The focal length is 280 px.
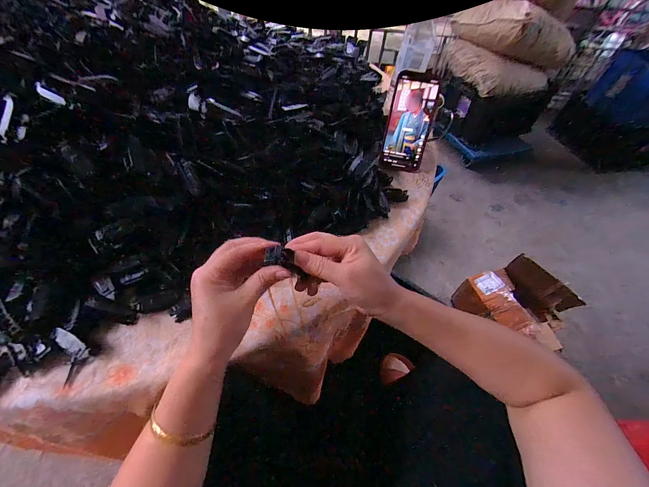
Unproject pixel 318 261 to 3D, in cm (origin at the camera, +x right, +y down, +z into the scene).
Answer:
(-0.6, 1.7, 26.4)

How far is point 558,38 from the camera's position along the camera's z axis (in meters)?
1.05

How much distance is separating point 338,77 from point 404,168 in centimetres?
22.5

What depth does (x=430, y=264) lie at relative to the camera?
127.5 cm

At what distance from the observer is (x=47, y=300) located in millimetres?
286

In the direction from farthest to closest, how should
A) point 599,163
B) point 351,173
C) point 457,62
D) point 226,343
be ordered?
point 457,62, point 599,163, point 351,173, point 226,343

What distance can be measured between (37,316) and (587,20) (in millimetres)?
2271

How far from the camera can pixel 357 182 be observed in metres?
0.42

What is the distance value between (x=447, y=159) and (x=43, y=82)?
1571 mm

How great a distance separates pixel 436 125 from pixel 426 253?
73.0cm

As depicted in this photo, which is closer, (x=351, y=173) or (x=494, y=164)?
(x=351, y=173)

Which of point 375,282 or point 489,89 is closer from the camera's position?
point 375,282

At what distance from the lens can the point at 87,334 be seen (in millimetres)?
291

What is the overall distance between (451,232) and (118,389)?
53.95 inches

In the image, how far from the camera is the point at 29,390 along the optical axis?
265 mm

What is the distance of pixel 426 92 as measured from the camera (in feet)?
1.52

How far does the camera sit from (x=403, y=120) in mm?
480

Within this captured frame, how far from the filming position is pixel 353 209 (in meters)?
0.41

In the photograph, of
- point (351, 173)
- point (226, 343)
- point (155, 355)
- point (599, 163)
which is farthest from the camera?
point (599, 163)

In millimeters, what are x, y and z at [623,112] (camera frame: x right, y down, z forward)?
(1103, -485, 1018)

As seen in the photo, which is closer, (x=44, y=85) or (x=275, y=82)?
(x=44, y=85)

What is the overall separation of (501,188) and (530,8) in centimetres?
70.2

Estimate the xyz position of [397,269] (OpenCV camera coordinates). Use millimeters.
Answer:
(345, 122, 1299)
